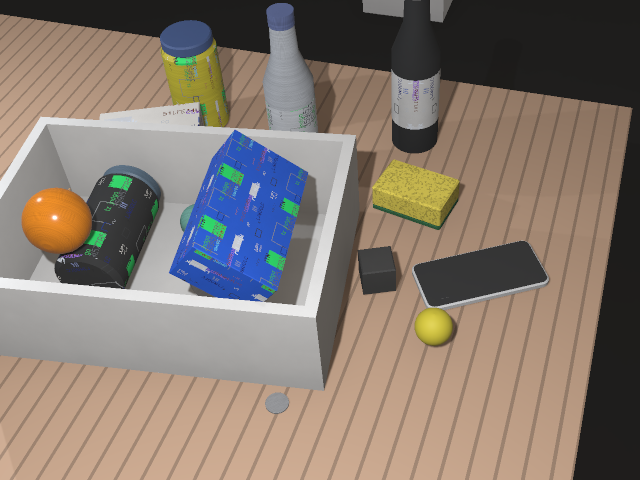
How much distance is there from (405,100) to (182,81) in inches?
11.25

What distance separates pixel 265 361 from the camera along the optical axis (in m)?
0.832

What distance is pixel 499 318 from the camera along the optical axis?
90.1cm

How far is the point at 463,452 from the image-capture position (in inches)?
31.33

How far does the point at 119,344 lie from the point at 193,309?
0.379 ft

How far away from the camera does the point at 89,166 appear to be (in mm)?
1033

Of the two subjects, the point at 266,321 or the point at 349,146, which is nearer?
the point at 266,321

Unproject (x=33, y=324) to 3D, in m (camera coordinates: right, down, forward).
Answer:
(-0.292, 0.086, 0.856)

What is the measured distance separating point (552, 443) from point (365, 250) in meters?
0.283

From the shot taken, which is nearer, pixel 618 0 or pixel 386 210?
pixel 386 210

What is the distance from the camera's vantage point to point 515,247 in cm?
95.8

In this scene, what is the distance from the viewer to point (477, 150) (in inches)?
42.87

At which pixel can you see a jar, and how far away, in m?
(195, 69), 1.063 m

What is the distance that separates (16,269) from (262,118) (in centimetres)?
39.5

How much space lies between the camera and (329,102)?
117.9 cm

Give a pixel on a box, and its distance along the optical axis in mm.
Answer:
(241, 222), 841 mm

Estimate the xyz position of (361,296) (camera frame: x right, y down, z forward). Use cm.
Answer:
(4.6, 6.3, 93.5)

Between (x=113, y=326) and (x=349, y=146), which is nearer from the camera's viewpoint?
(x=113, y=326)

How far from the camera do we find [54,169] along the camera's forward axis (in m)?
1.021
